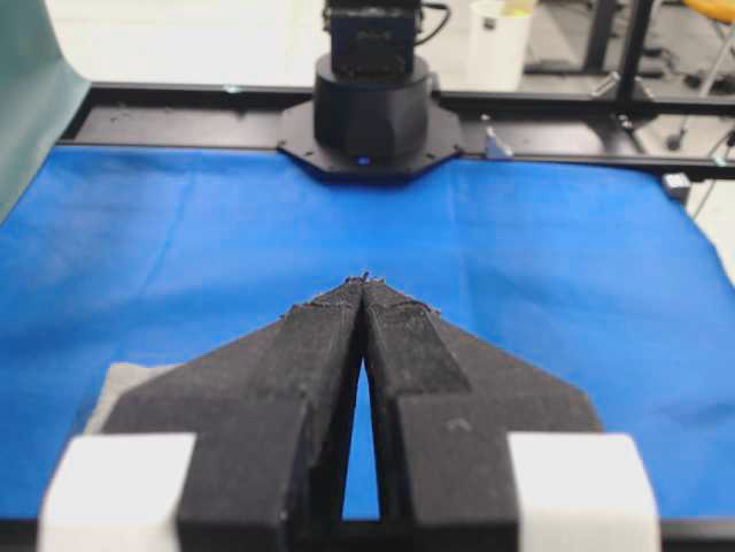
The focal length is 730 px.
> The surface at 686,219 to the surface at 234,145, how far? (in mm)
444 mm
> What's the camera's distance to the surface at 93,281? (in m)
0.575 m
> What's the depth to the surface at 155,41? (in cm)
241.1 cm
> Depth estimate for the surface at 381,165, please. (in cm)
69.9 cm
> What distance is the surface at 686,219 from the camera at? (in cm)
66.4 cm
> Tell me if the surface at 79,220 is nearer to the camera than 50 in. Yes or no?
yes
